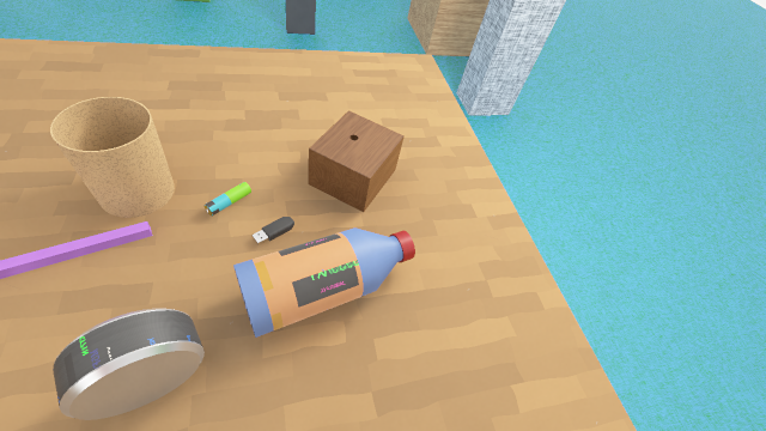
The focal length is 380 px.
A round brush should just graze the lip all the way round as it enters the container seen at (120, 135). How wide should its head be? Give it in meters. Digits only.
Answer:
0.074
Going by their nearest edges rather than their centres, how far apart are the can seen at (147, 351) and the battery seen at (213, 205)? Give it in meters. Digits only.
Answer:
0.132
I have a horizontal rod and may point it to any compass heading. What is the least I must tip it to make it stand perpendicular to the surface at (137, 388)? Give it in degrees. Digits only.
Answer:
0
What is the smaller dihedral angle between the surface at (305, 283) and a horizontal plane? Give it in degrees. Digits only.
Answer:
32
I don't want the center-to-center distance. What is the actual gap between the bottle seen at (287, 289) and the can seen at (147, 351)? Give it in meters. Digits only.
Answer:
0.037
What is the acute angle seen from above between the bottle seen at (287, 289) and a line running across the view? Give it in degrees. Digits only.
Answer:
27
